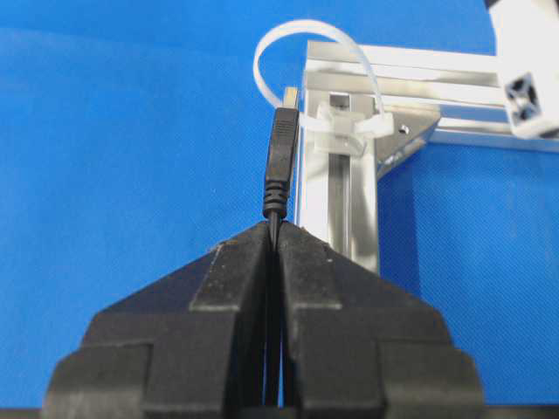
### Camera-to-pixel [325, 161] range?
219 millimetres

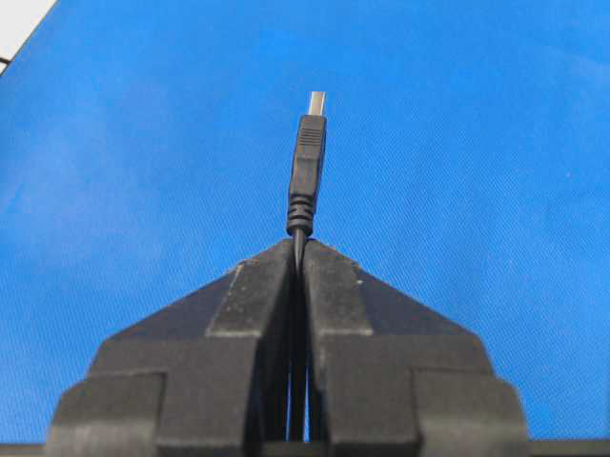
### Camera-to-pixel [74, 82] range?
301 millimetres

